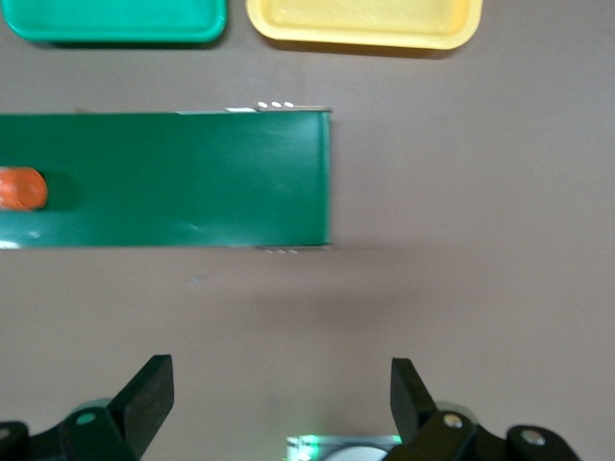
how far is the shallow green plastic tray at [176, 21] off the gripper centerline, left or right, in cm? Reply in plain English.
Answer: My estimate is 14.7 centimetres left.
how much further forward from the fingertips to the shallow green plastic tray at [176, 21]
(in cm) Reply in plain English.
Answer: About 31.5 centimetres, forward only.
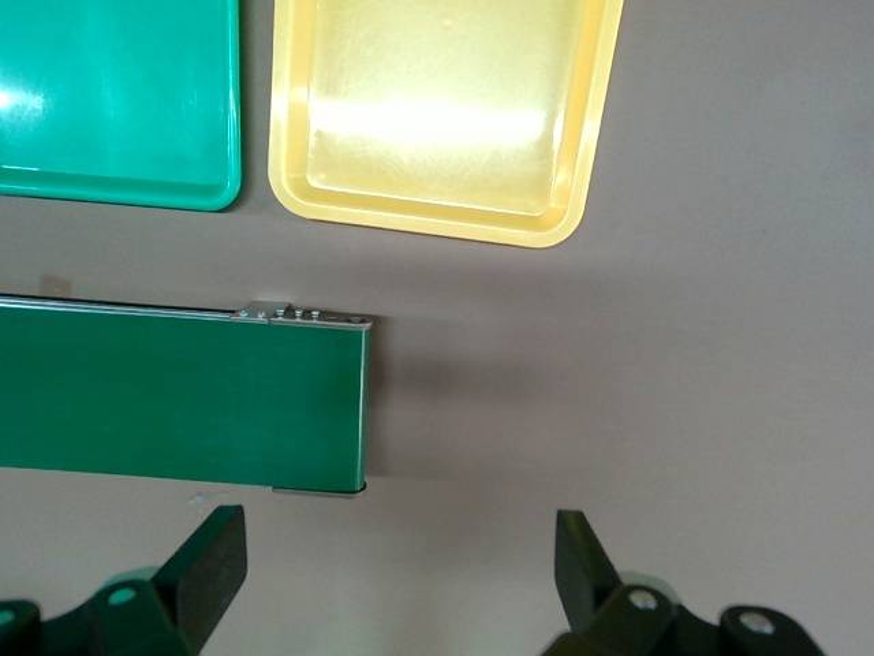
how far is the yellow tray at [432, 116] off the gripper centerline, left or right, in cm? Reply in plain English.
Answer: My estimate is 0.7 centimetres right.
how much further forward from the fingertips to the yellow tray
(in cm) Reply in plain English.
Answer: About 31.1 centimetres, forward only.
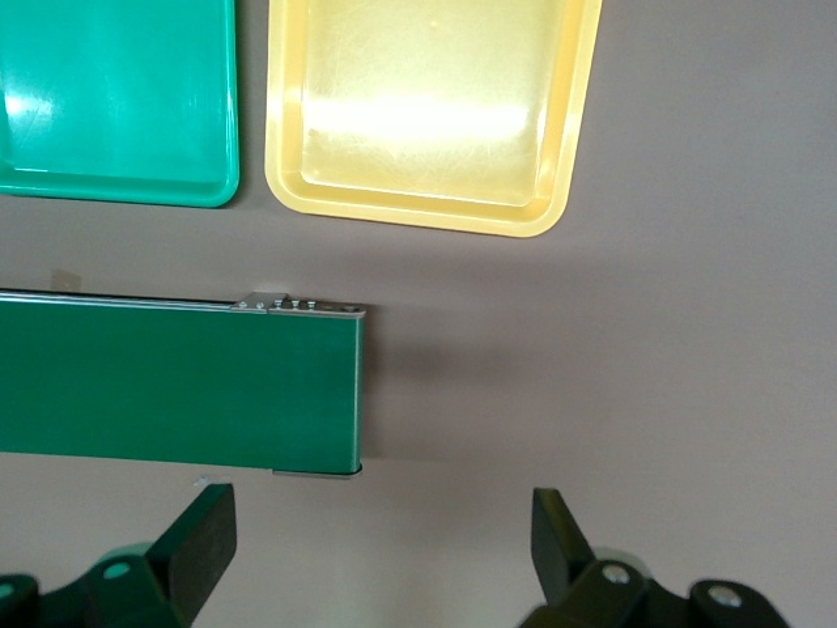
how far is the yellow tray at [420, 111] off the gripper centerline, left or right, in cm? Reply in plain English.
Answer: My estimate is 1.2 centimetres right.
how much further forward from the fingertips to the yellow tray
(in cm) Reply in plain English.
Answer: About 31.2 centimetres, forward only.
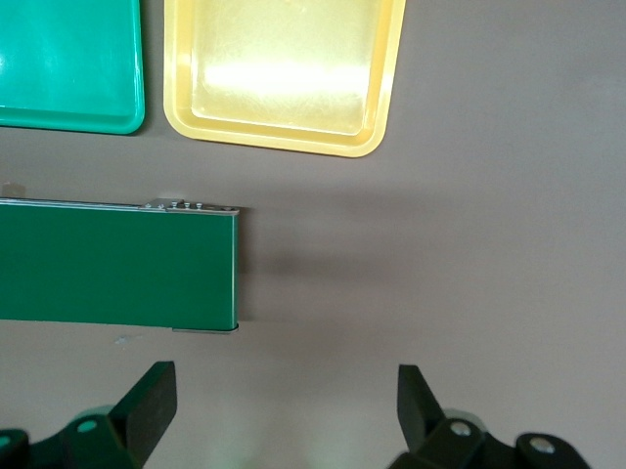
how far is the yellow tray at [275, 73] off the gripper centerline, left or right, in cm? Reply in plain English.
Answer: My estimate is 3.5 centimetres left.
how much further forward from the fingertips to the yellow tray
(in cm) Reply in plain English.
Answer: About 32.6 centimetres, forward only.
